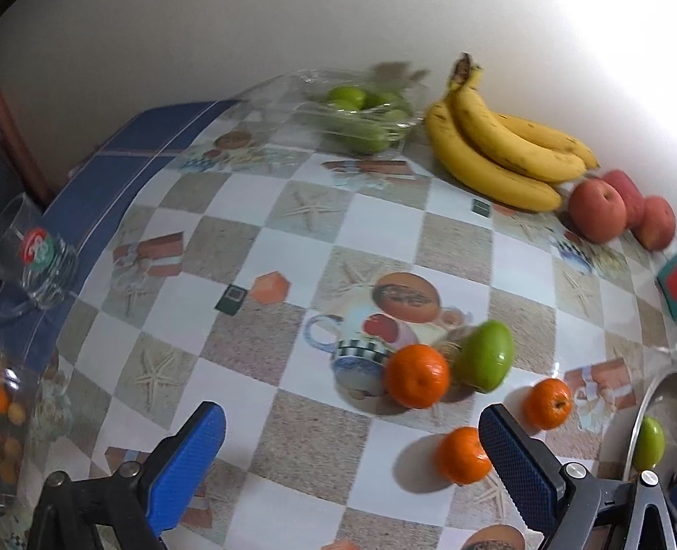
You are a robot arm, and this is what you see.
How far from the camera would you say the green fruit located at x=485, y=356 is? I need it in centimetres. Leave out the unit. 16.9
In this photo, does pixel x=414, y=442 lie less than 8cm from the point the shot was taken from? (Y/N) N.
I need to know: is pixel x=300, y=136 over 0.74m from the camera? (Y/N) N.
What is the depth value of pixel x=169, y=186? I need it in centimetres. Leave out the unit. 30.3
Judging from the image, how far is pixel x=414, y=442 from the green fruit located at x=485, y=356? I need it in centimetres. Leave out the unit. 7.2
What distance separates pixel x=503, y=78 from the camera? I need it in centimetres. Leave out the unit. 29.2
